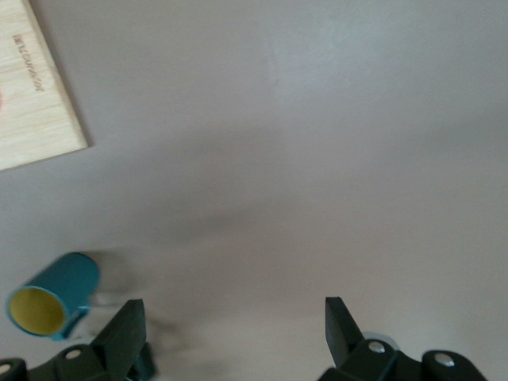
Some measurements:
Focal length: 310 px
- fingertips to the cup near x=46, y=307: 43.6 centimetres
